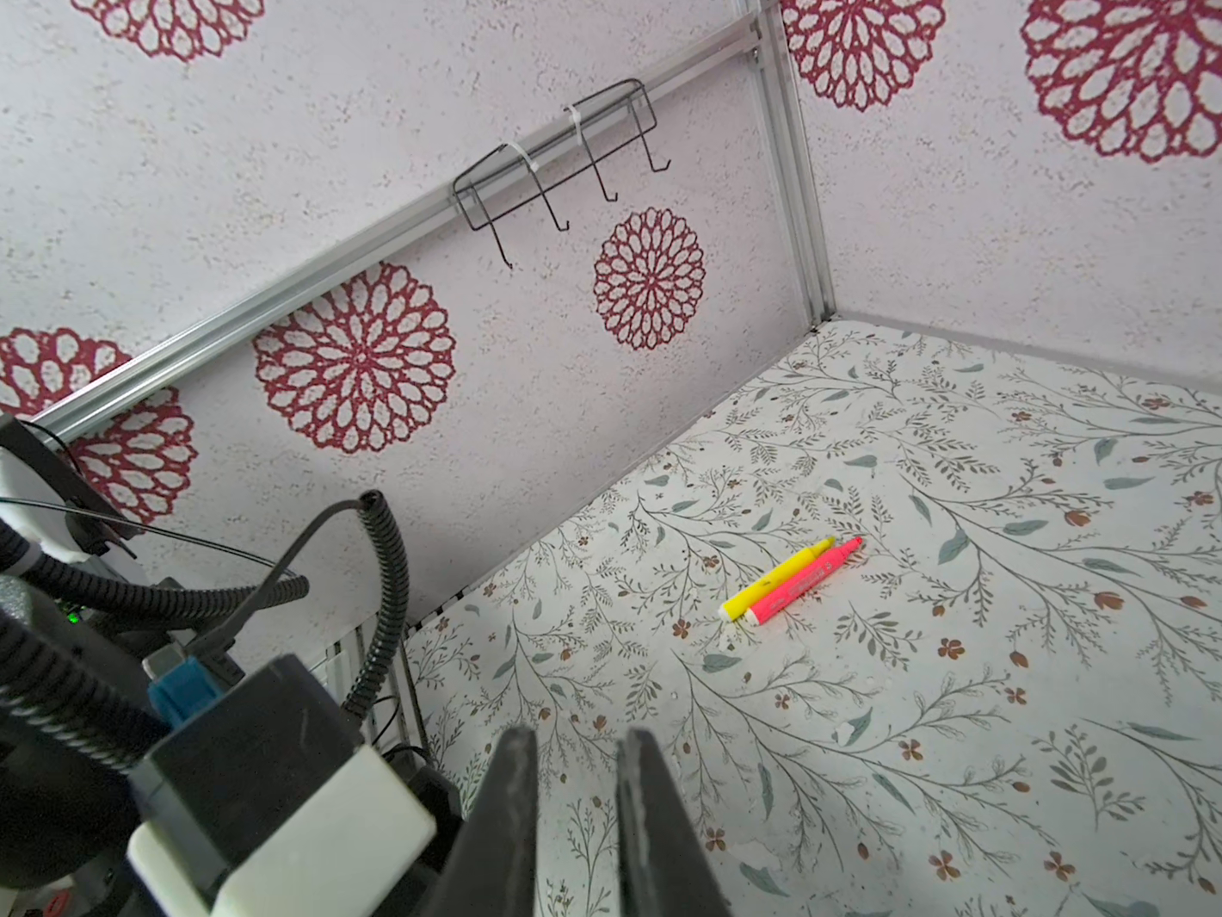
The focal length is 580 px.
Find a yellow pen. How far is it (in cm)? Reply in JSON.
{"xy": [731, 610], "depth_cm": 50.2}
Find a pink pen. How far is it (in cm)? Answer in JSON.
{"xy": [823, 567], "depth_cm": 50.0}
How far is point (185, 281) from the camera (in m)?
0.547
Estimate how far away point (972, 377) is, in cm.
61.3
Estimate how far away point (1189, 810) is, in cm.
30.4
